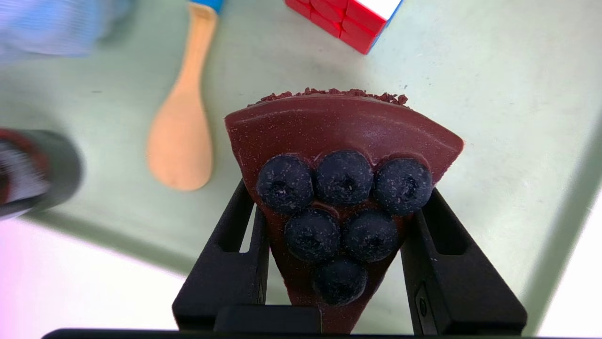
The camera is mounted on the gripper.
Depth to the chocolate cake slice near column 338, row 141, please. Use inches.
The camera is 3.6 inches from the chocolate cake slice near column 338, row 141.
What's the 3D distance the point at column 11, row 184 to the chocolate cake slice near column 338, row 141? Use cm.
I get 15.9 centimetres.
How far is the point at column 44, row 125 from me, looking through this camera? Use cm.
About 18.8 centimetres from the camera.
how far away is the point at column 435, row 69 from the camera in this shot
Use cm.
That's 17.5 centimetres.
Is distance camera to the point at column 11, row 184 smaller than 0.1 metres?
No
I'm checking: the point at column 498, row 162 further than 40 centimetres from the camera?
No
